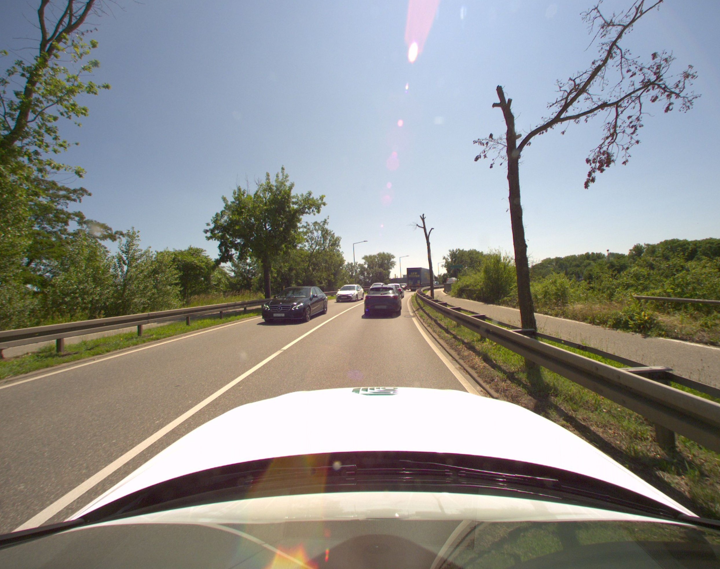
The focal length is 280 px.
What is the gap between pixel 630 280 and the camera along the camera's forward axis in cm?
768

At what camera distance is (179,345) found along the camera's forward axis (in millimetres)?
7528

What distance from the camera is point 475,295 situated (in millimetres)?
17207

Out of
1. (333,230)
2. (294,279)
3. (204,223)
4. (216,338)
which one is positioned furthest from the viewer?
(333,230)

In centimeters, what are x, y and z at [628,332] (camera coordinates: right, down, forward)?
(601, 106, 603)

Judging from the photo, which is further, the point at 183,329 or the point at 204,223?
the point at 204,223

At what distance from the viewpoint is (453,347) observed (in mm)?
6010

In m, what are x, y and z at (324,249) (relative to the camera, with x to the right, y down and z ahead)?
(-5.05, -5.01, 40.66)

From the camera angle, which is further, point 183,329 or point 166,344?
point 183,329

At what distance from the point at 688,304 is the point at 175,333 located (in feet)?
45.1

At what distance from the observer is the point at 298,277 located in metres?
34.2

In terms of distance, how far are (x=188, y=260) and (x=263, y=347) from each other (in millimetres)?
19671

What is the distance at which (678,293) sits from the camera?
6584 millimetres

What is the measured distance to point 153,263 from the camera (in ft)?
52.8

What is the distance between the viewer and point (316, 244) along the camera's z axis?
35786 millimetres

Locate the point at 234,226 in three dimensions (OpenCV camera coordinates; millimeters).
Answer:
(-6503, -3009, 14863)

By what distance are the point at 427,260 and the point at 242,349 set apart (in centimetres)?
1276

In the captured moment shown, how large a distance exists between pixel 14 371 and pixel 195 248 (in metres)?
22.2

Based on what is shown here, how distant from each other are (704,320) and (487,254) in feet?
34.0

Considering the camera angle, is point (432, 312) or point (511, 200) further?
point (432, 312)

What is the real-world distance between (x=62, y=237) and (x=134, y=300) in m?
7.45

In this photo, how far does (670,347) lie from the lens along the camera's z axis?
4.75 metres

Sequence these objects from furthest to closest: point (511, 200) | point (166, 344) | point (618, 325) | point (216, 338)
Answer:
point (216, 338) → point (166, 344) → point (618, 325) → point (511, 200)
